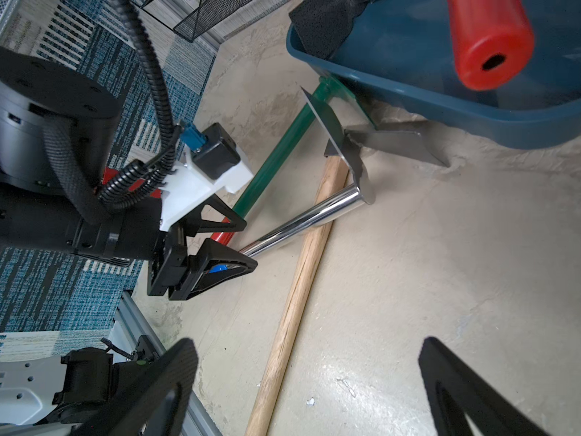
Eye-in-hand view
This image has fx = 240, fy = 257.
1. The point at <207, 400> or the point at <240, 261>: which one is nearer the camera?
It looks like the point at <240, 261> is nearer.
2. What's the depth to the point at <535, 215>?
I'd estimate 17.4 cm.
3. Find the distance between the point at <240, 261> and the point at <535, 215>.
I'd say 26.6 cm.
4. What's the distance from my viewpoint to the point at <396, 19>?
Somewhere near 31.2 cm.
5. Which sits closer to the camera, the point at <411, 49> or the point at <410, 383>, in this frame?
The point at <410, 383> is closest.
